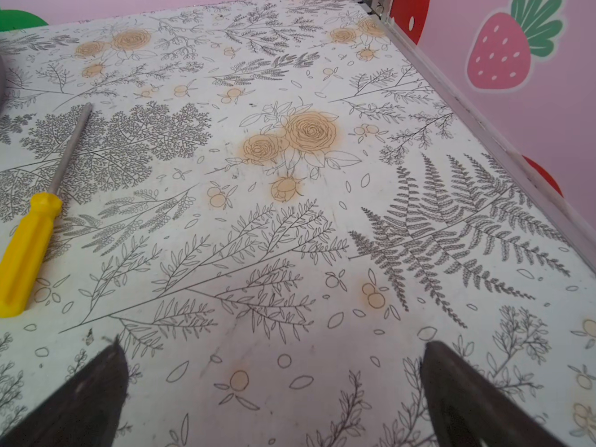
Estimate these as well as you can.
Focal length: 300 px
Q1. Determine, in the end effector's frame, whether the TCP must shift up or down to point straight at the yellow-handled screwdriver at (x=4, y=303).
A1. down

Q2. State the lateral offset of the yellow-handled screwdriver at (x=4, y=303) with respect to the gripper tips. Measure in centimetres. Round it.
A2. left by 14 centimetres

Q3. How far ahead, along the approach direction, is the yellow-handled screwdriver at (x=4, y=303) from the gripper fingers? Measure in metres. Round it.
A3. 0.05 metres

